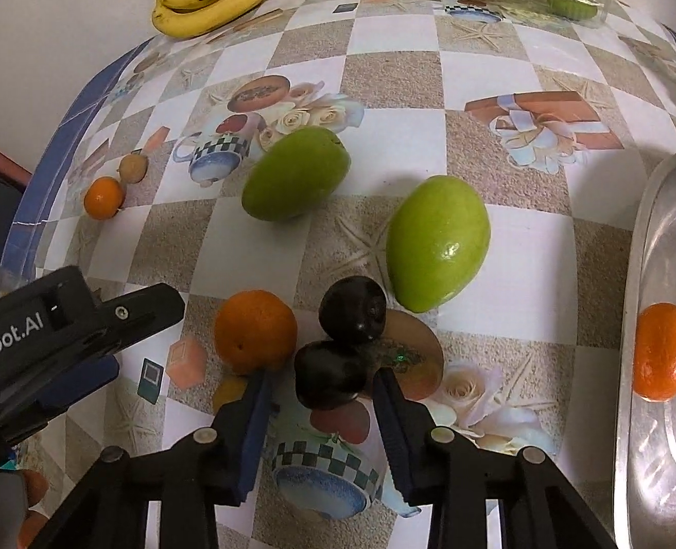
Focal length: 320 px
Camera distance of the orange @ 255,331 in centimeters? Tell me briefly. -> Somewhere near 11.8 cm.
Depth reading at the spot at 317,164 in centimeters? Tell me briefly. -> 13.4 cm or so.
From the camera, how far is the spot at 380,180 in centimeters? Tell me briefly. -> Roughly 15.6 cm from the viewpoint.
Is the spot at 474,406 more distant from the camera than 5 cm? True or false? -> True
What's the distance from my viewpoint to the spot at 515,292 in centimeters? Tell me briefly. -> 12.3 cm, roughly.
Is the spot at 427,446 less than 2.9 cm out from the lens? True or false? -> False
Work out how much farther the spot at 141,245 lies from the camera than the spot at 537,236 does. Use centimeters. Tell me briefly. -> Roughly 6.8 cm farther from the camera.
